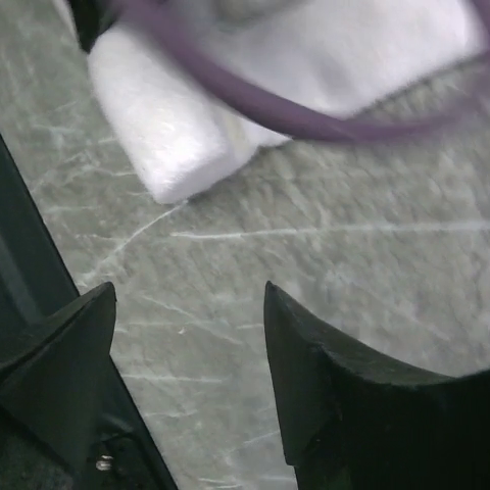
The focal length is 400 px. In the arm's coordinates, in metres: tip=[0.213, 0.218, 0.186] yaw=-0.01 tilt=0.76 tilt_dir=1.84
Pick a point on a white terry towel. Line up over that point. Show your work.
White terry towel: pixel (331, 55)
Where the gripper would land: (255, 234)
Gap right in the image ≈ 0.052 m
Gap up in the image ≈ 0.130 m
Image right, in the arm's axes = (cos(yaw), sin(yaw)) = (cos(-0.01), sin(-0.01)) = (1.000, -0.010)
Image up, in the arm's axes = (-sin(yaw), cos(yaw)) = (0.010, 1.000)
Move = gap right · image right + gap up · image up = 0.052 · (1.000, -0.010) + 0.130 · (0.010, 1.000) = (0.053, 0.129) m
New position = tip + move = (0.213, 0.218) + (0.053, 0.129) = (0.266, 0.347) m
Distance to move = √(0.053² + 0.129²) = 0.139 m
Lined up before moving (within 0.02 m)? 0.139 ≥ 0.02, so no
